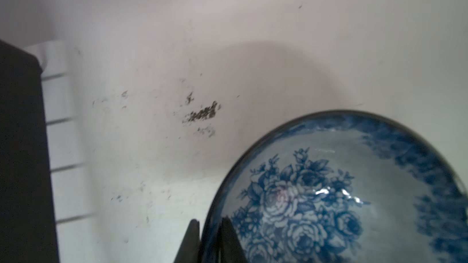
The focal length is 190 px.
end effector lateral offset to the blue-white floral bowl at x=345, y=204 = 3 inches right
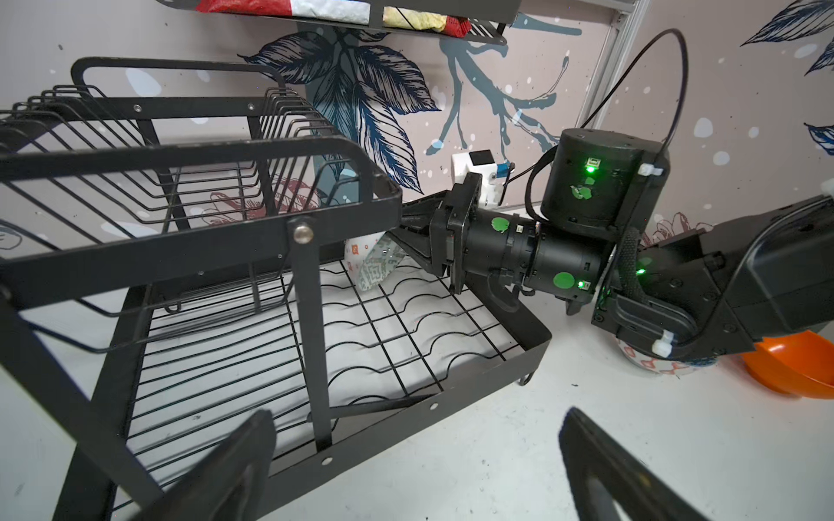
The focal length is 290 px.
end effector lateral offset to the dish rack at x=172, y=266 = 3 inches left
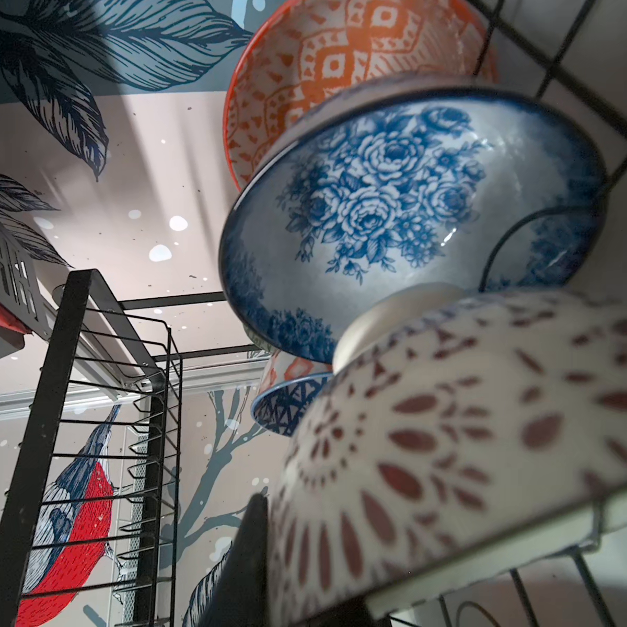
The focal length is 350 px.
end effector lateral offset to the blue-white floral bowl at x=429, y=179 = 2 inches right
